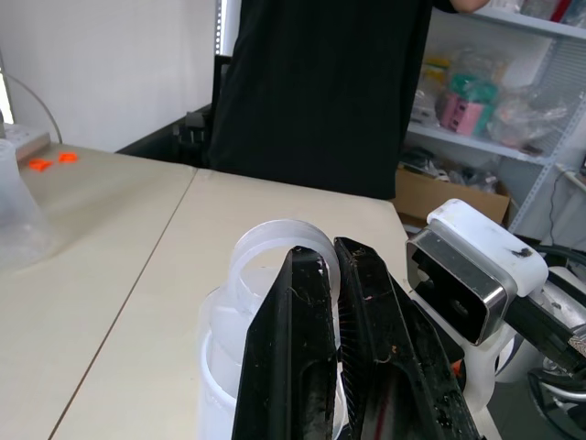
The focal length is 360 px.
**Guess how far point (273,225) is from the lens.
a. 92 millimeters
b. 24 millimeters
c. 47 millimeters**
a

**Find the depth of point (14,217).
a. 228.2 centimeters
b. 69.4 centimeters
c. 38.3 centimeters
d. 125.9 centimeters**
c

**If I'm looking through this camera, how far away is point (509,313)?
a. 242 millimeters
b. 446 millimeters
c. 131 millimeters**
c

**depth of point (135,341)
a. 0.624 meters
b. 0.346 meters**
b

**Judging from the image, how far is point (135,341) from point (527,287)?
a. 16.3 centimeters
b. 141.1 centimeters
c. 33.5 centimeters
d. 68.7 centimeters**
c

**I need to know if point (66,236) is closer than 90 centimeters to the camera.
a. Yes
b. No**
a

